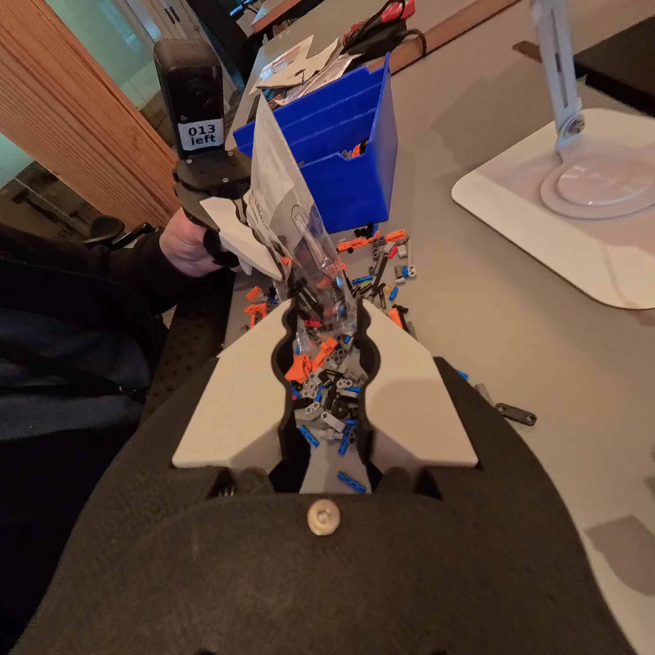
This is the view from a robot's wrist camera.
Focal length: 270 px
Q1. What's the depth to pixel column 263, row 29?
A. 0.734 m B. 1.372 m C. 2.564 m
A1. B.

Q2. Estimate depth: pixel column 182, row 80.
A. 0.488 m B. 0.764 m C. 0.199 m D. 0.312 m
A2. C.

Q3. What's the range from the camera to pixel column 101, row 46?
A. 2.699 m B. 5.552 m C. 1.312 m
A3. A.

Q4. Less than 0.11 m from the camera: is that where pixel column 18, row 321 is?
A. No B. Yes
A4. A.

Q5. the depth at pixel column 604, row 370?
A. 0.182 m B. 0.114 m
A5. A.

Q6. How far off is pixel column 441, row 416 from whoever took this picture?
A. 0.043 m B. 0.073 m C. 0.026 m D. 0.123 m
A6. B.

